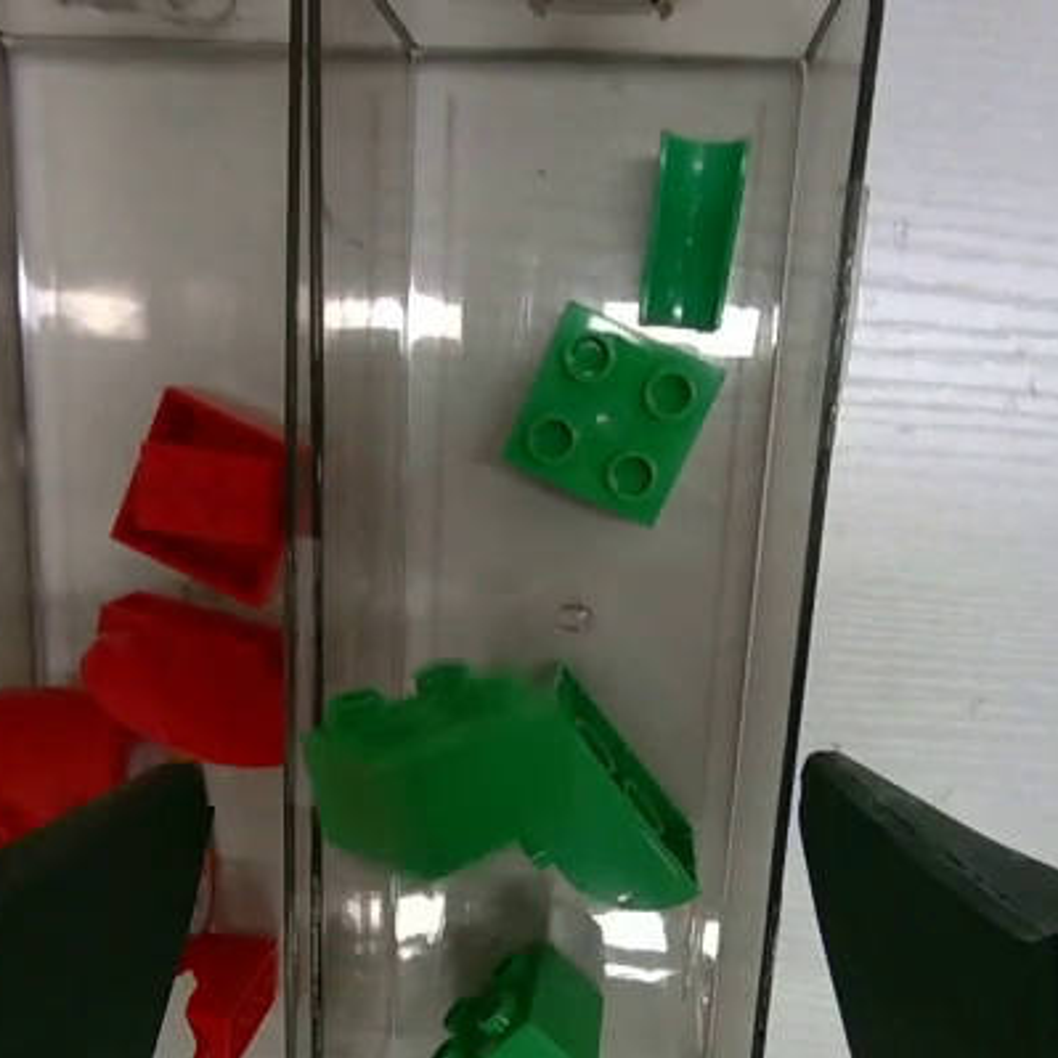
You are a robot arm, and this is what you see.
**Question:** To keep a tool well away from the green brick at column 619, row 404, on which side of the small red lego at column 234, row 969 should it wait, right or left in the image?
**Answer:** left

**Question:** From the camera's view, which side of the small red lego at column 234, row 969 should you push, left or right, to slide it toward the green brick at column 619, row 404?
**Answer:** left

